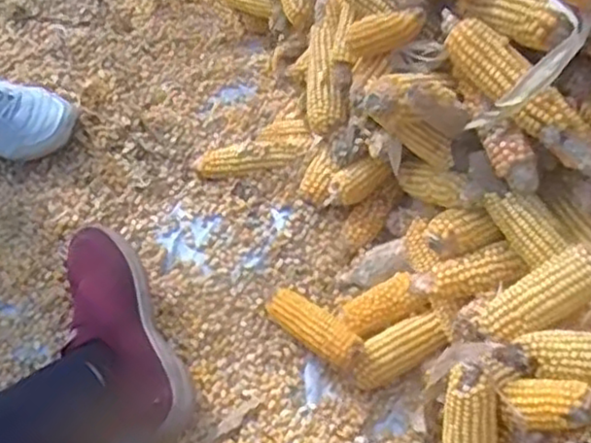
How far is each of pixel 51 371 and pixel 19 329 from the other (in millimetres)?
162

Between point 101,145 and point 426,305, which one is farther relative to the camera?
point 101,145

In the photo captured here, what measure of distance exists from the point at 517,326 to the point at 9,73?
29.40 inches

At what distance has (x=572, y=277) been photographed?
630 millimetres

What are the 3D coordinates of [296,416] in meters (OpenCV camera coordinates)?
(0.001, 0.219, 0.774)

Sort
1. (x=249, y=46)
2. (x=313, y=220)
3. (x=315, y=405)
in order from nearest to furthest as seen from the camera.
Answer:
1. (x=315, y=405)
2. (x=313, y=220)
3. (x=249, y=46)

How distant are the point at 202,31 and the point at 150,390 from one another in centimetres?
66.0

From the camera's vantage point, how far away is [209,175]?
903 mm

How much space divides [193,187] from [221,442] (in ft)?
1.10

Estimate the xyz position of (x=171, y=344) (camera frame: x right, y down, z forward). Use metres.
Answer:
(-0.146, 0.145, 0.804)

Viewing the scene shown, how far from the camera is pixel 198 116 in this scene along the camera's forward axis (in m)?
1.00

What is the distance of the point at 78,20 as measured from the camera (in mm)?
1100

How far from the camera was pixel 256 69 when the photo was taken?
3.592 ft

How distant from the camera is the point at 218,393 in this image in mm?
790

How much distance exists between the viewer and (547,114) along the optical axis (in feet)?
2.10

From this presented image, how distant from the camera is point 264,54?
1116mm

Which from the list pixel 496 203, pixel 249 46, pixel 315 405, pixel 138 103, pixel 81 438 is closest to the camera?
pixel 81 438

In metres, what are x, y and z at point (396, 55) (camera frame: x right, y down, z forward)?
(0.108, -0.179, 0.749)

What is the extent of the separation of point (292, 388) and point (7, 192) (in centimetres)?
45.7

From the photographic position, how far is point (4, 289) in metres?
0.82

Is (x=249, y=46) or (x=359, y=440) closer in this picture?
(x=359, y=440)

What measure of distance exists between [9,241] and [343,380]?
44.7cm
